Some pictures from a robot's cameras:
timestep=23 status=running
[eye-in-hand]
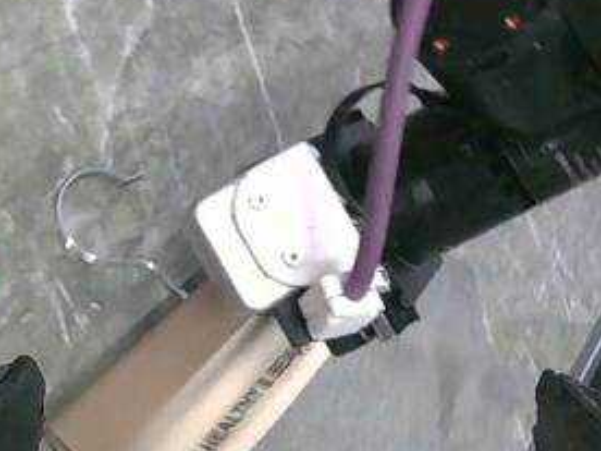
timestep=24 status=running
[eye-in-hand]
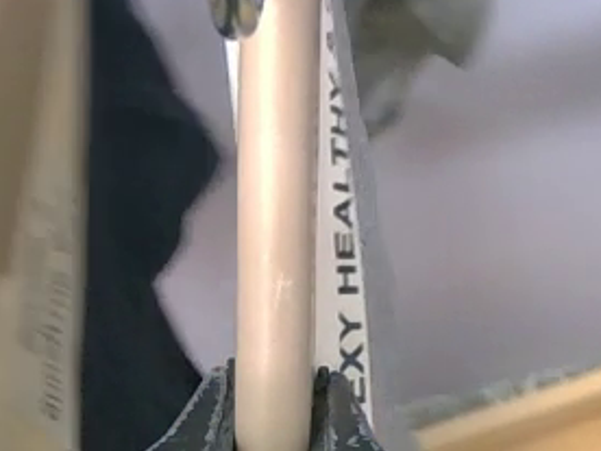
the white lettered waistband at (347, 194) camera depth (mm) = 155
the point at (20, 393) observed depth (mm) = 162
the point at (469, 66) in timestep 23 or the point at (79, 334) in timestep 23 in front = point at (469, 66) in timestep 23
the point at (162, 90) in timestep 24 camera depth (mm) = 267
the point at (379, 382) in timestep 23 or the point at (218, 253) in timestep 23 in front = point at (218, 253) in timestep 23
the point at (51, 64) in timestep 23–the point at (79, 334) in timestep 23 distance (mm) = 127
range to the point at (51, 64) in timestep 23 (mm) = 405
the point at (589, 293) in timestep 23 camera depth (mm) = 651
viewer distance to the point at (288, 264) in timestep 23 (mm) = 264
